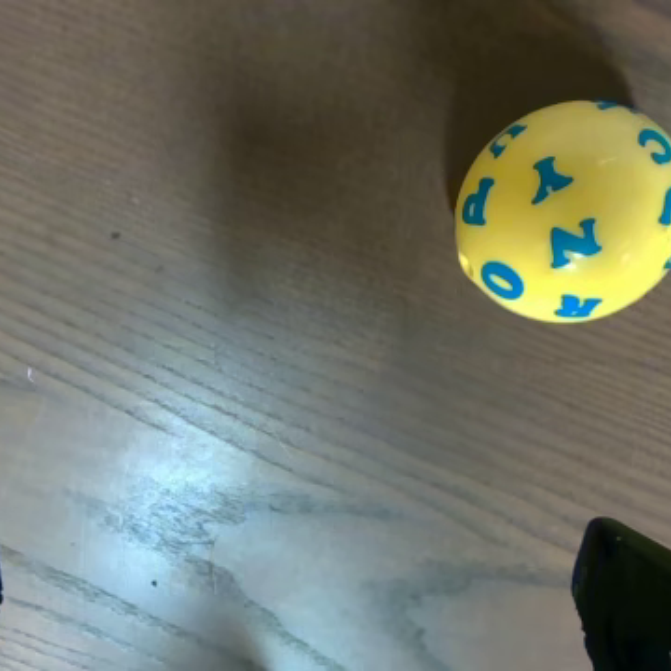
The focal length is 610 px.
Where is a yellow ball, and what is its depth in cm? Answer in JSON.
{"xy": [575, 205], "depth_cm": 15.8}
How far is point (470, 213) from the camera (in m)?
0.181
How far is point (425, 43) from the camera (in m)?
0.213
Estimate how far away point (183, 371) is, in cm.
22.9
